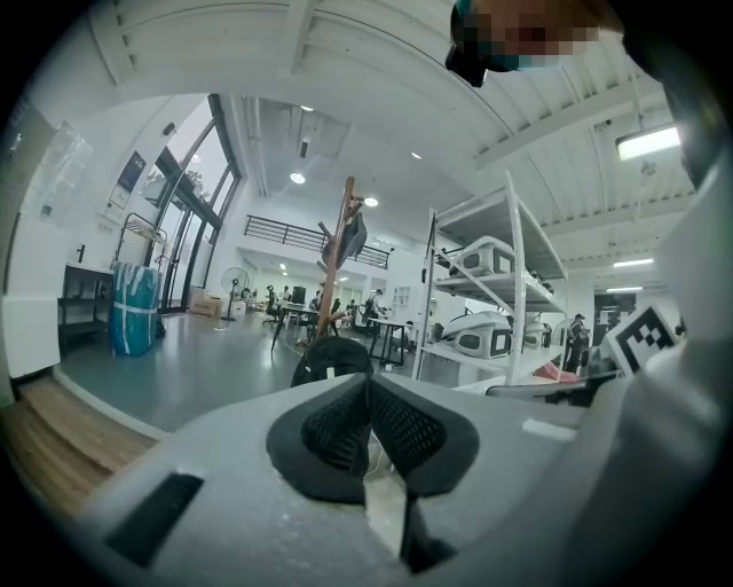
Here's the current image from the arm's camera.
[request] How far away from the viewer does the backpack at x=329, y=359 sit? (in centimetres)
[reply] Roughly 49.8cm.
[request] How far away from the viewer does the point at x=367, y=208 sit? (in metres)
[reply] Looks like 5.997m.
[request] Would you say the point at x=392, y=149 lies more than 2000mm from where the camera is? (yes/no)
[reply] yes
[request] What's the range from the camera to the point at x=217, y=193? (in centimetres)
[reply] That's 335.1cm.
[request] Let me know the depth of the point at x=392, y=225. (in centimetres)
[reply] Approximately 665.1cm.
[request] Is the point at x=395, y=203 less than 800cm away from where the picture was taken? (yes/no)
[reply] yes
